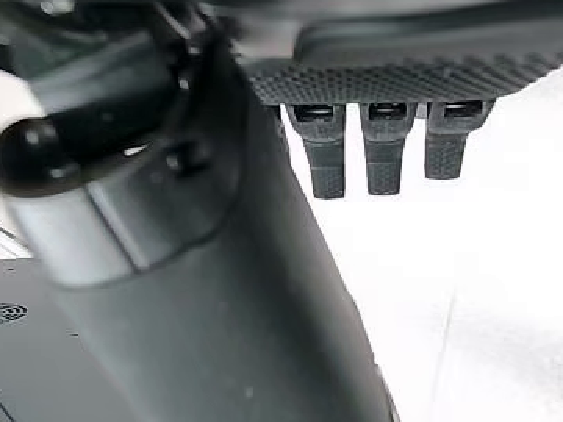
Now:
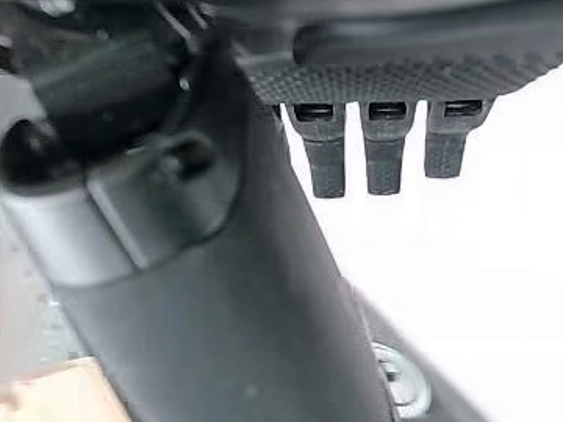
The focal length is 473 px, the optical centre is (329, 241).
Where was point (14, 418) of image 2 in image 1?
out of view
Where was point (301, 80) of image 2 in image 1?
on the gripper
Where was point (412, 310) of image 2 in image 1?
out of view
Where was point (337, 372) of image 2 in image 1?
on the gripper
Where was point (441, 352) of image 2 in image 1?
out of view
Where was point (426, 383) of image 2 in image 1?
out of view
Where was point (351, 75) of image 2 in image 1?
on the gripper
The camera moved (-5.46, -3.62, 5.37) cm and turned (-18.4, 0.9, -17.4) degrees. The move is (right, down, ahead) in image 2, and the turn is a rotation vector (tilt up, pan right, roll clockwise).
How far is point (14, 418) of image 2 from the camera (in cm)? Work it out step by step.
Same point in image 1: out of view, so can't triangulate
Estimated depth ≈ 41.7 cm
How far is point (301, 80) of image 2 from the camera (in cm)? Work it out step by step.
Same point in image 1: it moves with the camera, so can't triangulate
Estimated depth ≈ 7.2 cm
